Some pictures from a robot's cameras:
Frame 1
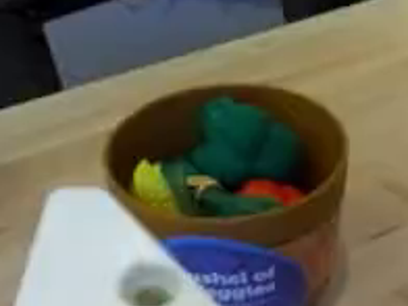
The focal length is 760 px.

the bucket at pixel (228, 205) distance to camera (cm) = 40.5
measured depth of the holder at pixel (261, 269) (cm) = 38.7
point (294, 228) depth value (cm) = 38.0
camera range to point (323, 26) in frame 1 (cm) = 77.7
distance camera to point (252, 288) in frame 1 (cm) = 39.6
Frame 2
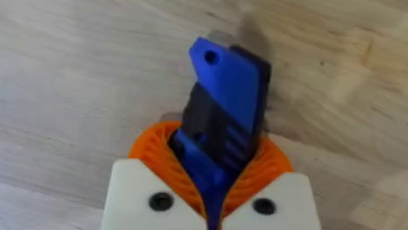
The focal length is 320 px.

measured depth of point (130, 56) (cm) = 20.0
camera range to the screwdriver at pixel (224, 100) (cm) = 17.1
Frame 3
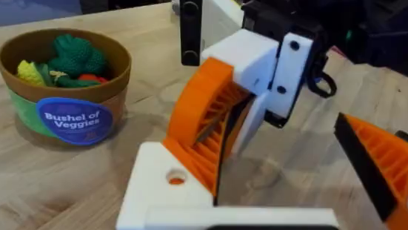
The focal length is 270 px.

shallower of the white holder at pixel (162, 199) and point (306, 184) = white holder at pixel (162, 199)
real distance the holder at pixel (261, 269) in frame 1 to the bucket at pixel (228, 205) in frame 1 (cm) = 3.9
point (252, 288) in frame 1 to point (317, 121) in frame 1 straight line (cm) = 11.2
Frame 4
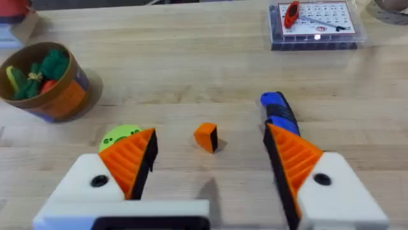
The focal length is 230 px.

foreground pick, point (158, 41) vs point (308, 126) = point (308, 126)
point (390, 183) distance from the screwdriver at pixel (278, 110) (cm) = 21.0
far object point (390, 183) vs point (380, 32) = point (380, 32)
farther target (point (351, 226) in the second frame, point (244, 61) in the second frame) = point (351, 226) in the second frame
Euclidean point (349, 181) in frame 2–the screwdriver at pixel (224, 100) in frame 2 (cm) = 11.5
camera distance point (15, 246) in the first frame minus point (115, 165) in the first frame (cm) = 8.9
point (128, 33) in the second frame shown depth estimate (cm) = 19.6
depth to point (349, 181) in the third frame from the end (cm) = 21.9
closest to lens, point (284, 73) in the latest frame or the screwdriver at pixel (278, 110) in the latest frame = screwdriver at pixel (278, 110) in the latest frame
